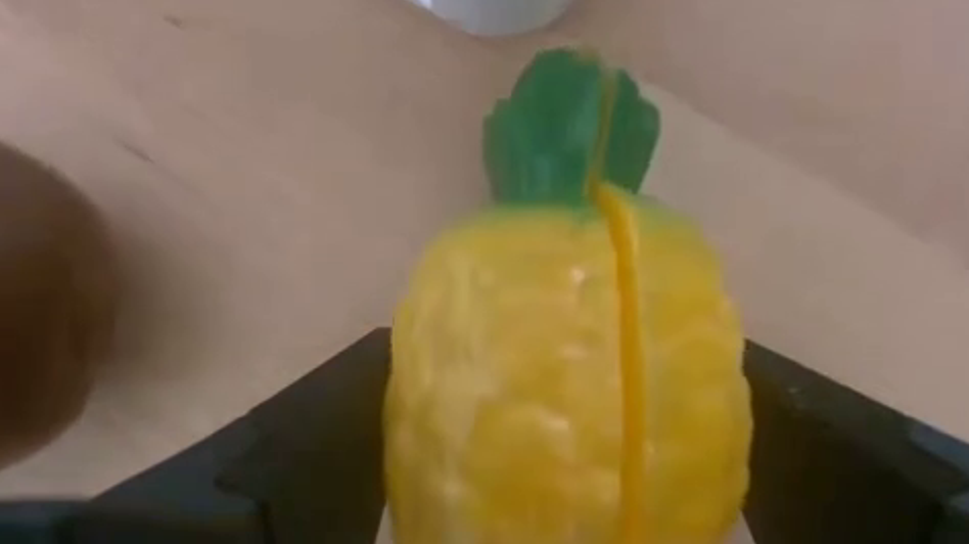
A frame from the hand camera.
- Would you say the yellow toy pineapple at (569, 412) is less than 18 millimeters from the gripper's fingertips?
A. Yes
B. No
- B. No
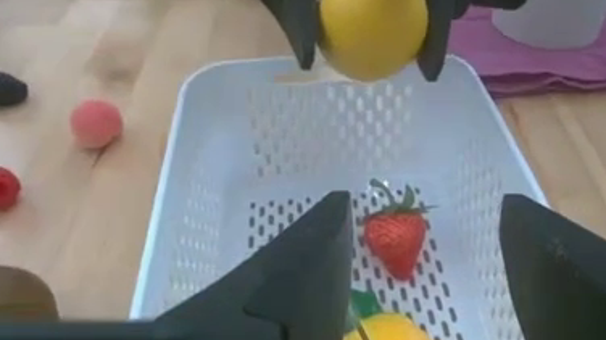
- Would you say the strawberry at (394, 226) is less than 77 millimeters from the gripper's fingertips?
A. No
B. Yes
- A. No
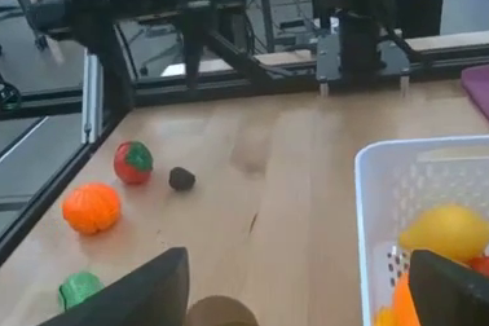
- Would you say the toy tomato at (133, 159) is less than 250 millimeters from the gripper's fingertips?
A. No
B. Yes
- A. No
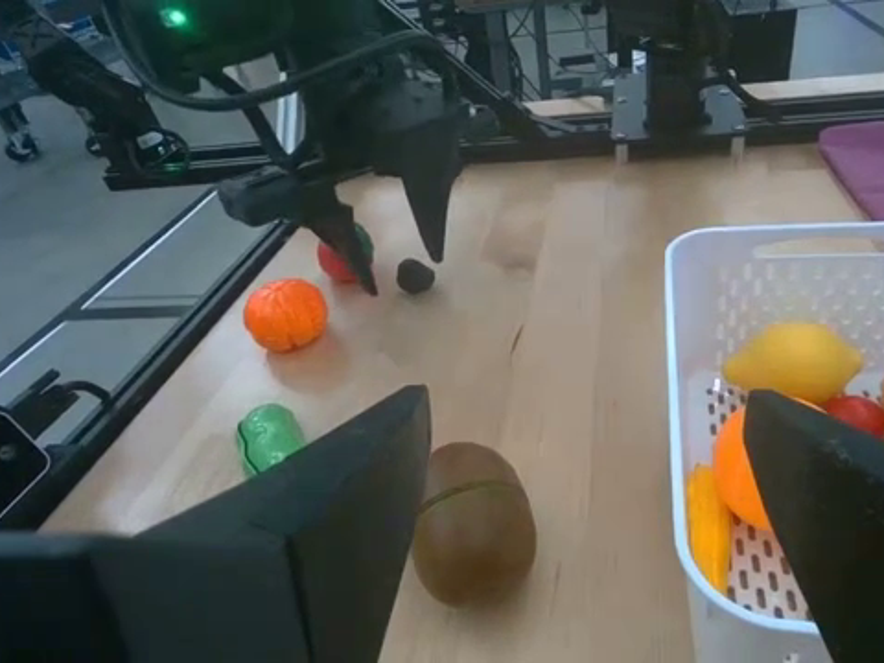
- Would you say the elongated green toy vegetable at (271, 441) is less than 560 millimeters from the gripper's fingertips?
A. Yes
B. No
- A. Yes
